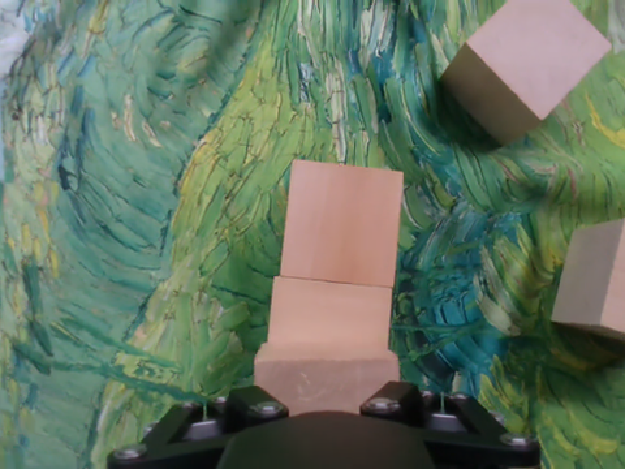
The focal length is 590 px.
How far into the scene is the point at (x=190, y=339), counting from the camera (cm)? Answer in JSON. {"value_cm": 34.3}
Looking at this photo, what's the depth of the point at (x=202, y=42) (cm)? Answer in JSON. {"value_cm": 35.4}
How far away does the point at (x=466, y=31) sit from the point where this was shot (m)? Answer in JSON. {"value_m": 0.365}
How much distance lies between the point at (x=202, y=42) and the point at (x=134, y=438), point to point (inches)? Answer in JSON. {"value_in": 9.2}
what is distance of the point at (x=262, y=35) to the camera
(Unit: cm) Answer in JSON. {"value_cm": 36.0}
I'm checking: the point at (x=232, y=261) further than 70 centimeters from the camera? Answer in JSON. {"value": false}
